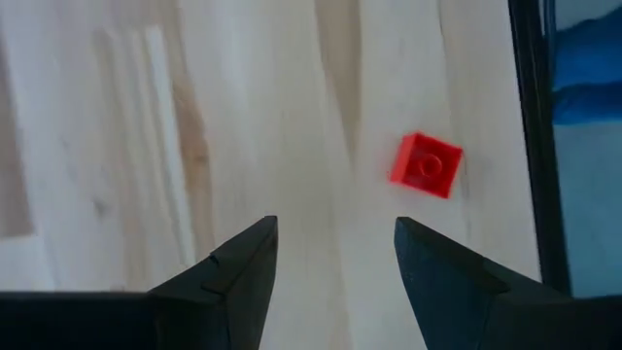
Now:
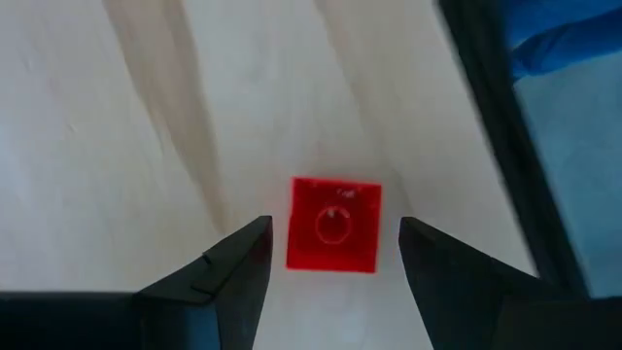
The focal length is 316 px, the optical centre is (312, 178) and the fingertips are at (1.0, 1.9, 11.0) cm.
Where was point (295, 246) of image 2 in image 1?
[407, 172]
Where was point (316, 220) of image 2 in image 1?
[422, 160]
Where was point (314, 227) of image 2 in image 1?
[420, 164]
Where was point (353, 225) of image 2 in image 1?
[442, 169]
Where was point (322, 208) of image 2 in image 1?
[427, 154]
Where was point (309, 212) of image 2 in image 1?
[419, 155]
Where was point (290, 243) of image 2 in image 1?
[406, 170]
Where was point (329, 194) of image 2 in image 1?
[433, 148]
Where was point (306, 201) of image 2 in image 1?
[419, 149]
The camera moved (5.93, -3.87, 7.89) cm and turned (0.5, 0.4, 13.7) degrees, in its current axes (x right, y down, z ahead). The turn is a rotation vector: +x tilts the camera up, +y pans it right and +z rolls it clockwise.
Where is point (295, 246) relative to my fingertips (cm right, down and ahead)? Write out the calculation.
Same point in image 1: (407, 172)
Lens distortion: small
Corrected for the turn = (407, 172) rotated by (-0.5, -0.4, -13.7) degrees = (401, 153)
Parallax in x = 401 - 295 = 106 px
Pixels from centre = 401 - 312 = 89 px
Depth = (focal length × move right - pixels from centre × move ahead) / parallax = (316 × 5.93 - 89 × 7.89) / 106 = (1873.88 - 702.21) / 106 = 1171.67 / 106 = 11.1 cm
Right of the camera = (x - centre x) × depth / focal length = (295 - 312) × 11.1 / 316 = -0.6 cm
Down from the camera = (y - centre y) × depth / focal length = (246 - 178) × 11.1 / 316 = 2.4 cm
From the fingertips = (right, down, depth) - fingertips = (-0.6, 2.4, 11.1) - (1.0, 1.9, 11.0) = (-1.6, 0.5, 0.1) cm
Between the fingers? yes
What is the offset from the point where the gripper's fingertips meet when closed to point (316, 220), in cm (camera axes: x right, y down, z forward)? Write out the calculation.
Same point in image 1: (422, 160)
Lens distortion: small
Corrected for the turn = (422, 160) rotated by (-0.5, -0.4, -13.7) degrees = (412, 138)
Parallax in x = 412 - 316 = 96 px
Pixels from centre = 412 - 312 = 100 px
Depth = (focal length × move right - pixels from centre × move ahead) / parallax = (316 × 5.93 - 100 × 7.89) / 96 = (1873.88 - 789) / 96 = 1084.88 / 96 = 11.3 cm
Right of the camera = (x - centre x) × depth / focal length = (316 - 312) × 11.3 / 316 = 0.1 cm
Down from the camera = (y - centre y) × depth / focal length = (220 - 178) × 11.3 / 316 = 1.5 cm
From the fingertips = (right, down, depth) - fingertips = (0.1, 1.5, 11.3) - (1.0, 1.9, 11.0) = (-0.9, -0.4, 0.3) cm
Between the fingers? yes
